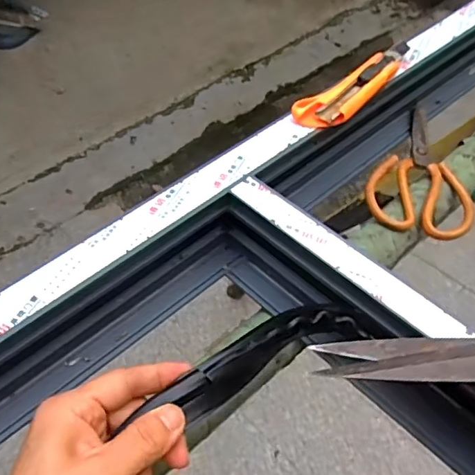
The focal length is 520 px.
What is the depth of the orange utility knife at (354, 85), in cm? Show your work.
Edges: (292, 120), (407, 50)
True size across the view ≈ 13.3 cm
Size in pixels = √((407 - 292)² + (120 - 50)²) = 135 px
Distance from the camera = focal length · true size / size in pixels = 520 · 13.3 / 135 = 51.2 cm
